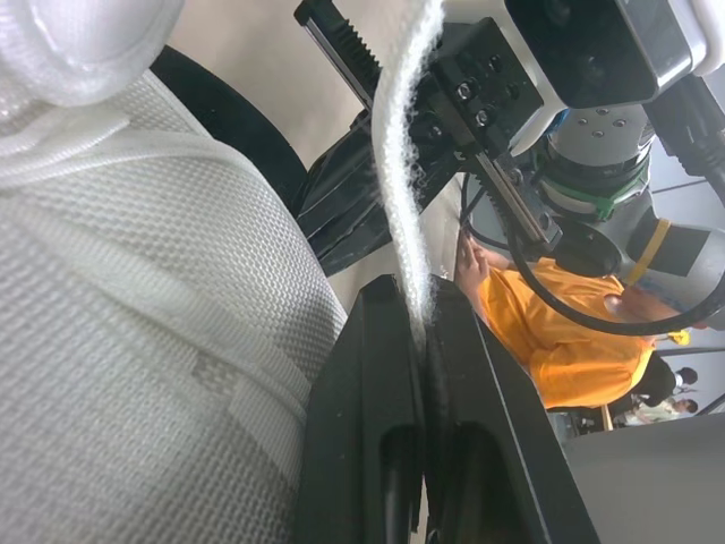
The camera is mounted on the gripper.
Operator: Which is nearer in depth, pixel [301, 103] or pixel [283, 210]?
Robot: Pixel [283, 210] is closest.
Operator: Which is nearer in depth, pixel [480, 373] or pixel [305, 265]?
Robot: Pixel [480, 373] is closest.
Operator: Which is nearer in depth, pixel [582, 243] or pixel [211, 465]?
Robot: Pixel [211, 465] is closest.
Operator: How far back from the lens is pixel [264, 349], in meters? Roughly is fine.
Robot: Pixel [264, 349] sits about 0.08 m away.
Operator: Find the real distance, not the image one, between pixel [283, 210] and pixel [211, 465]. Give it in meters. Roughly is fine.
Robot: My estimate is 0.05 m.
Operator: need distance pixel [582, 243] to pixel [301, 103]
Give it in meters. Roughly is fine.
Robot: 0.20 m
